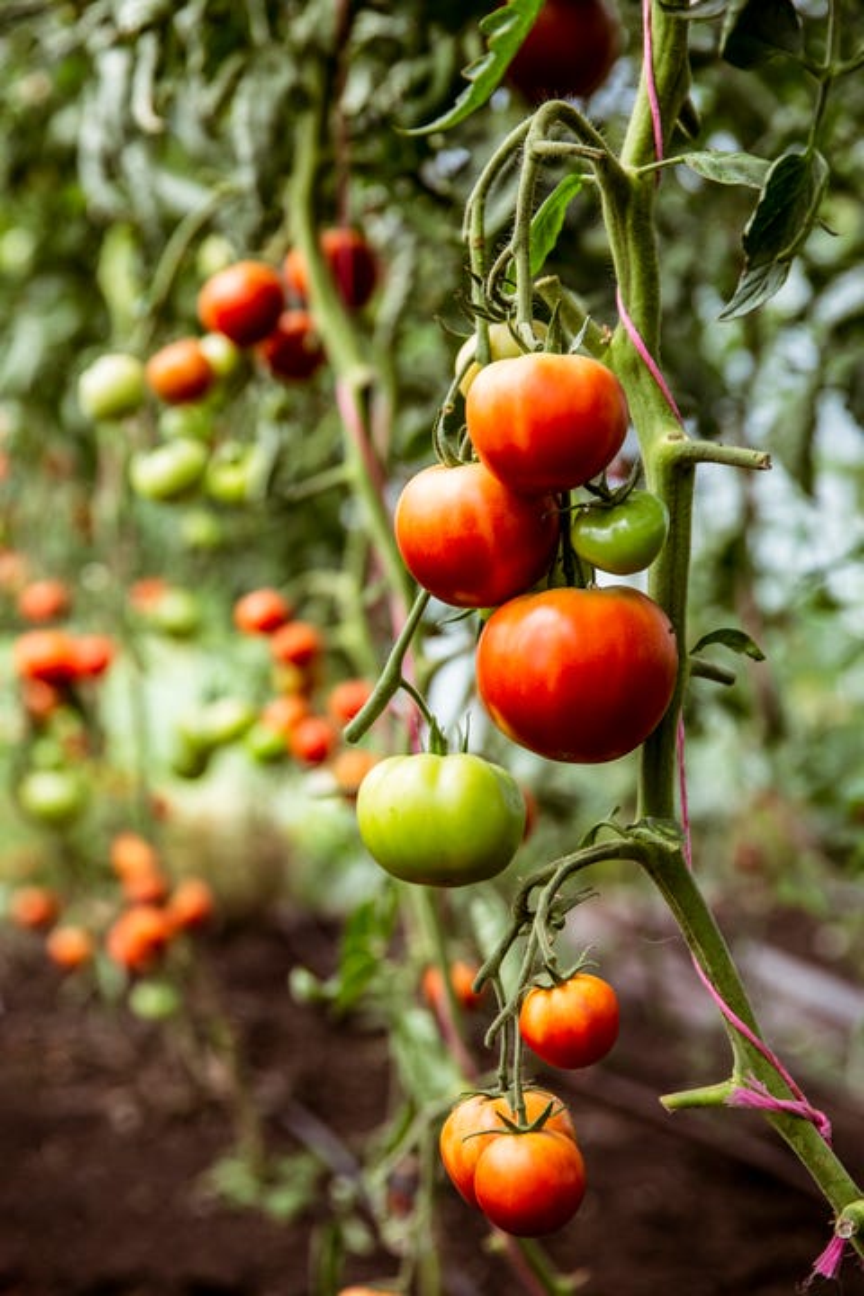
**How wide does the hand have to open to take the green tomato near 440,818? Give it in inches.**
2.6in

**I need the width of the ripening tomato near 578,670. Give it in inches.**
2.9in

**Does the tomato cluster near 515,1160 measure wider than 1.1in across?**
yes

**Can you measure the green tomato near 440,818 to the tomato cluster near 515,1160? Give it in inches.**
5.3in

**how far away is the tomato cluster near 515,1160 from the camera in this shot
Give it in inches.**
27.3in

